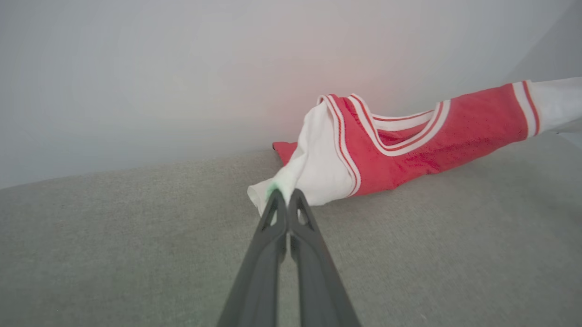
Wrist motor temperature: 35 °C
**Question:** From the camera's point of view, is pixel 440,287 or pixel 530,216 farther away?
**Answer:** pixel 530,216

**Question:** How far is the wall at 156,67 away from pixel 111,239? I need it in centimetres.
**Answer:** 19.2

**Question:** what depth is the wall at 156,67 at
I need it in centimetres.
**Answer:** 26.2

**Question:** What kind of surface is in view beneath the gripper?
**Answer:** A plain grey surface

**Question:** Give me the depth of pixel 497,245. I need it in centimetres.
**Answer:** 25.5

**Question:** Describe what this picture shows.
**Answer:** A dark gripper points toward a crumpled red and white piece of fabric with striped trim, lying on a grey surface against a pale wall.

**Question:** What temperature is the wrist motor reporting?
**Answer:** 35 °C

